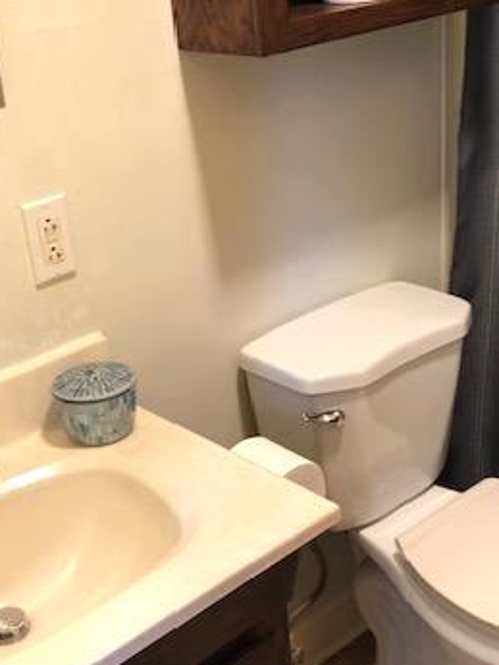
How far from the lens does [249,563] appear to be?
109cm

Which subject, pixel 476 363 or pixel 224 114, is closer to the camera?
pixel 224 114

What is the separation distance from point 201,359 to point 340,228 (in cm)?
37

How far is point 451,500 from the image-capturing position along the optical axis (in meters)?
1.77

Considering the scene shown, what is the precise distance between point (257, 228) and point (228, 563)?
2.26 ft

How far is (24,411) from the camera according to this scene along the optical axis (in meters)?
1.38

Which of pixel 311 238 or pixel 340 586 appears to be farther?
pixel 340 586

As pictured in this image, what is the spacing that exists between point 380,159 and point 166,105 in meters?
0.50

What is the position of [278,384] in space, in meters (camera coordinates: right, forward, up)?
(0.05, 1.59, -0.08)

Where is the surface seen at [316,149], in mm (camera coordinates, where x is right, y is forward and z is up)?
(115, 1673, 311)

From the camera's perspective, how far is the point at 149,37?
1400mm

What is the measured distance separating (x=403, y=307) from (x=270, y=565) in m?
0.74

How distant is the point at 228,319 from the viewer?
64.2 inches

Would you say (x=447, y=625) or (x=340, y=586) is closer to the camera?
(x=447, y=625)

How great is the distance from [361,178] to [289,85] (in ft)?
0.83

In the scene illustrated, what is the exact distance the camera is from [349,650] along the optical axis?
205cm

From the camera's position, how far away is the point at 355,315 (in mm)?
1727

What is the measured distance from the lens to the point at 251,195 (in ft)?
5.25

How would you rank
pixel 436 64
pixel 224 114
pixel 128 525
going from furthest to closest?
pixel 436 64, pixel 224 114, pixel 128 525

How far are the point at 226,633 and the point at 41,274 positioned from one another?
1.82 ft

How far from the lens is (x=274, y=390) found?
161 centimetres

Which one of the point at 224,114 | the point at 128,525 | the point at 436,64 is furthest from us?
the point at 436,64

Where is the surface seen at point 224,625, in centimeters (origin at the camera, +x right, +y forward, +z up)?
(-3, 114, -34)
